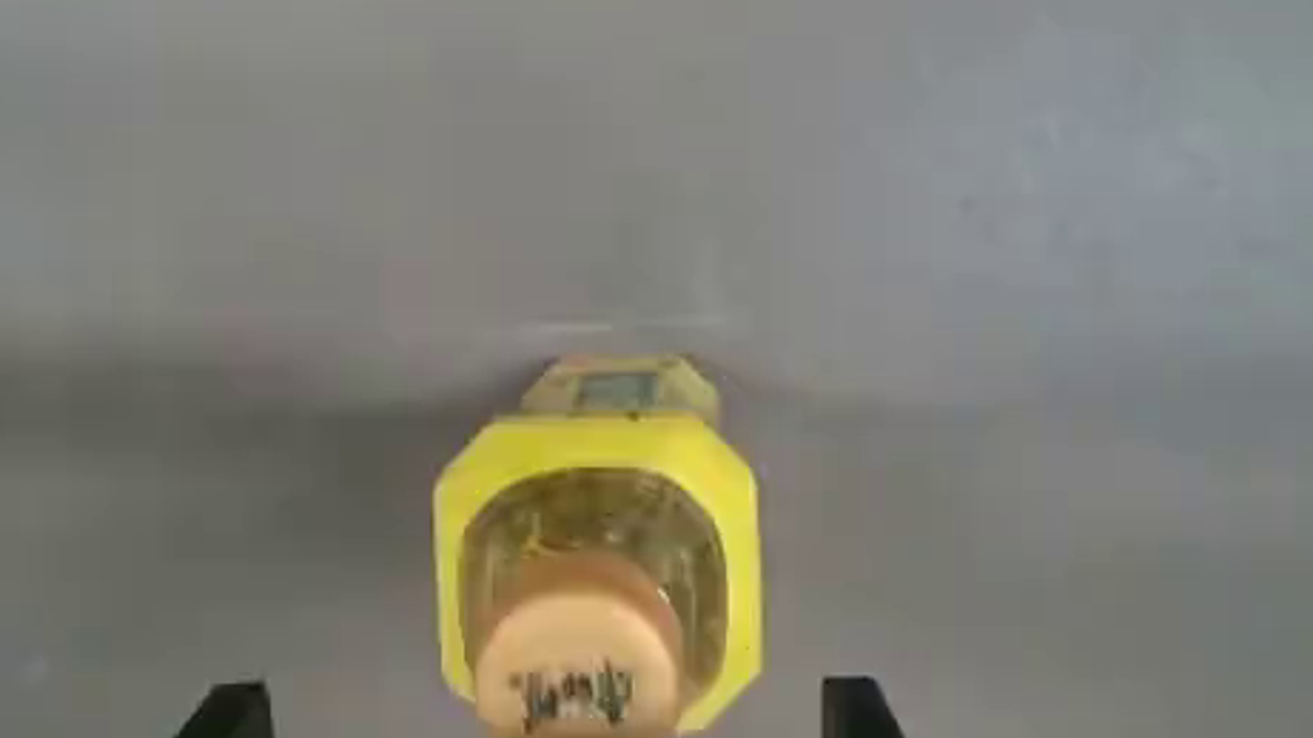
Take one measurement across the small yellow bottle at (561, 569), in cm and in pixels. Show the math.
True size ≈ 5.4 cm
Endpoints: (440, 575), (759, 560)
Size in pixels = √((759 - 440)² + (575 - 560)²) = 319 px
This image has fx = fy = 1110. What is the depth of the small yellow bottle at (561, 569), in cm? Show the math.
Depth = focal length × true size / size in pixels = 1110 × 5.4 / 319 = 18.8 cm
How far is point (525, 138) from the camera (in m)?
0.359
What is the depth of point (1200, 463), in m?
0.358
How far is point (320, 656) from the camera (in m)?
0.367
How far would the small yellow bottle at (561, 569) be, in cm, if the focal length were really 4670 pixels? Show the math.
Depth = focal length × true size / size in pixels = 4670 × 5.4 / 319 = 79.1 cm
